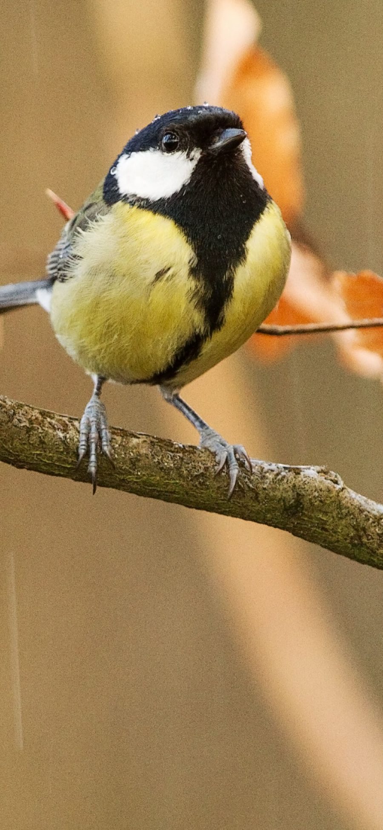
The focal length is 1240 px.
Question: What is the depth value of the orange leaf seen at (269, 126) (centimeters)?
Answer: 32.5

